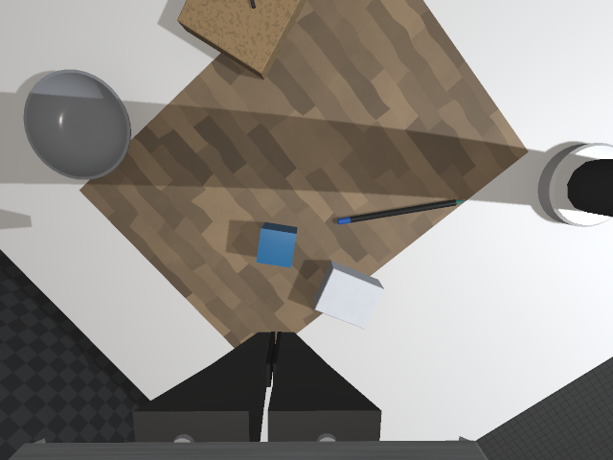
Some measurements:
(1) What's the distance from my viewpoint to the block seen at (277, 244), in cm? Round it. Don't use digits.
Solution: Thirty-four centimetres.
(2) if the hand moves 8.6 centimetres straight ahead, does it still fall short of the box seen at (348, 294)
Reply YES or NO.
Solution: YES.
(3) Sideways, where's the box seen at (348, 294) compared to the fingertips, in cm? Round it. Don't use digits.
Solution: Right by six centimetres.
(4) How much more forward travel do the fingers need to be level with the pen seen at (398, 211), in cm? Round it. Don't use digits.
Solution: Twenty-two centimetres.
